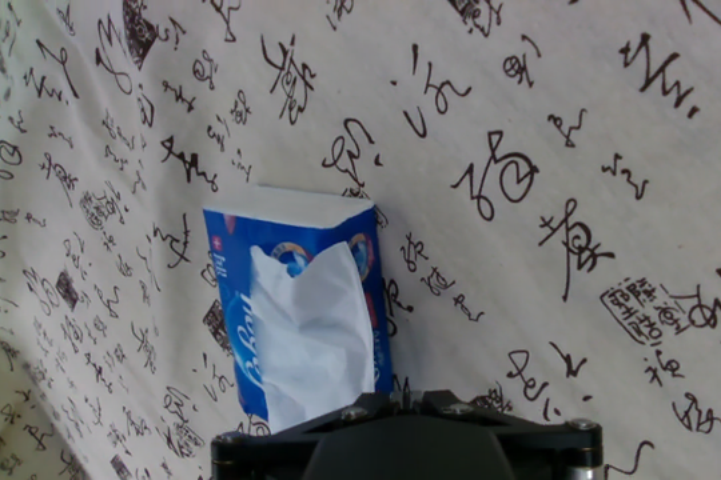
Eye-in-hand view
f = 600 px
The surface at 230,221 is 4 cm above the table.
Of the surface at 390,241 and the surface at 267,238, the surface at 267,238 is higher.
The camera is 25 cm above the table.
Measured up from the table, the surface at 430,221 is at 0 cm.
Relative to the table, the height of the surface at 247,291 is 5 cm.
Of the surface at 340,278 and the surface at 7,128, the surface at 7,128 is lower.
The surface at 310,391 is 5 cm above the table.
